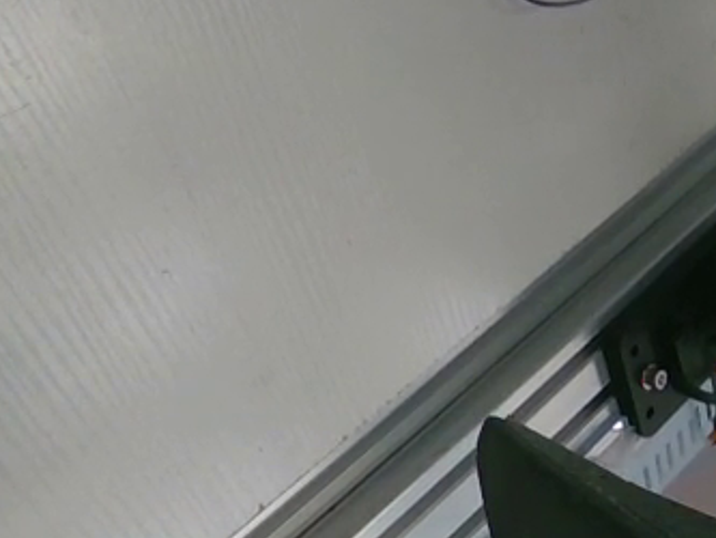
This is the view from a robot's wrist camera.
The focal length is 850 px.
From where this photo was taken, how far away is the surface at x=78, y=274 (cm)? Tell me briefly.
The z-distance from the camera to the surface at x=78, y=274 is 26.2 centimetres.
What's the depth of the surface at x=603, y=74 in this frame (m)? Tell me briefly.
The camera sees the surface at x=603, y=74 at a depth of 0.412 metres.
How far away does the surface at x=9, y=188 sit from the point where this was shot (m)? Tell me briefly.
The camera sees the surface at x=9, y=188 at a depth of 0.245 metres.
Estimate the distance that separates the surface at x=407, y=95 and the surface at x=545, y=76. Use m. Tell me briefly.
The surface at x=545, y=76 lies at a distance from the surface at x=407, y=95 of about 0.079 metres.
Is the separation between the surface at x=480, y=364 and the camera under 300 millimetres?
No
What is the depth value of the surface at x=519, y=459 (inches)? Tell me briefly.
In this image, the depth of the surface at x=519, y=459 is roughly 5.3 inches.
